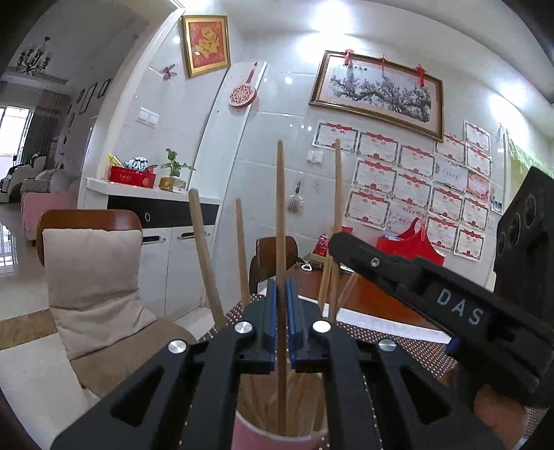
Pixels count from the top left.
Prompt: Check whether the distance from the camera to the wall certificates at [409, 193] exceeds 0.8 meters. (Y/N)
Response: Y

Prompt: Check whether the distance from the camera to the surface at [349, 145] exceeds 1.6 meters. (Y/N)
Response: N

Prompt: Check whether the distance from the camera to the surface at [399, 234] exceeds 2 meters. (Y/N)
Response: N

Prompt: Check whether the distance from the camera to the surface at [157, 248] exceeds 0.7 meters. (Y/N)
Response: Y

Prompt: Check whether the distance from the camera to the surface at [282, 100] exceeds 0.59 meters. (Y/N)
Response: Y

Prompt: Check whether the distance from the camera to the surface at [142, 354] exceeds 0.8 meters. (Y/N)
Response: N

